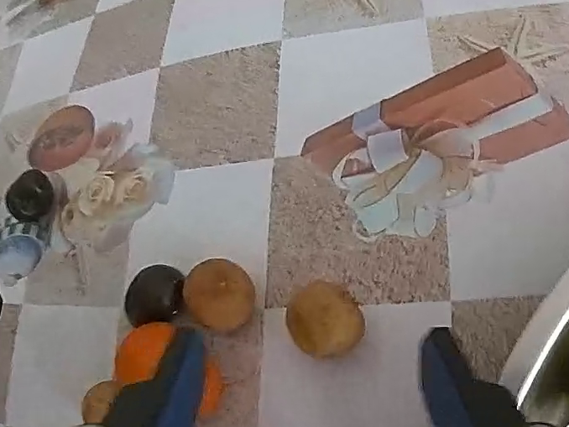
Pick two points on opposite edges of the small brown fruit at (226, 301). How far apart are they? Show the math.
Actual size ≈ 2.6 cm
Endpoints: (193, 268), (246, 321)
Size in the image = √((246 - 193)² + (321 - 268)²) = 75 px
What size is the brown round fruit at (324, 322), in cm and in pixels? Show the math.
Actual size ≈ 2.5 cm
Endpoints: (302, 288), (345, 353)
Size in the image = √((345 - 302)² + (353 - 288)²) = 78 px
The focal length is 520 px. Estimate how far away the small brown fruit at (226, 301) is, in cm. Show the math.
Depth = focal length × actual size / size in the image = 520 × 2.6 / 75 = 18.0 cm
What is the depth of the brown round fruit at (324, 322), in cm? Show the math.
Depth = focal length × actual size / size in the image = 520 × 2.5 / 78 = 16.7 cm
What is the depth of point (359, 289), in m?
0.177
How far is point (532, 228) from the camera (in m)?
0.165
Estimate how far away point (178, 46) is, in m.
0.255
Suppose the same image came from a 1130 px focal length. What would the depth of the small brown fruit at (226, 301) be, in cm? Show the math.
Depth = focal length × actual size / size in the image = 1130 × 2.6 / 75 = 39.2 cm
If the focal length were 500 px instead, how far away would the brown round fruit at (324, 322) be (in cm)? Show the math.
Depth = focal length × actual size / size in the image = 500 × 2.5 / 78 = 16.0 cm
